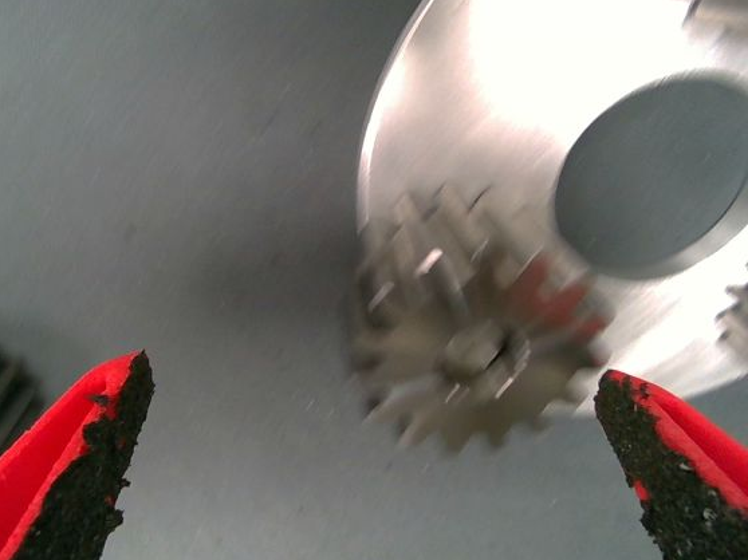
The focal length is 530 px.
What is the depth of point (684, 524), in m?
0.071
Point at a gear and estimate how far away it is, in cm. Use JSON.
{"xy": [475, 331], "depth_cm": 9.7}
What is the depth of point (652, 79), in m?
0.113
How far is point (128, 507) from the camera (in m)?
0.176
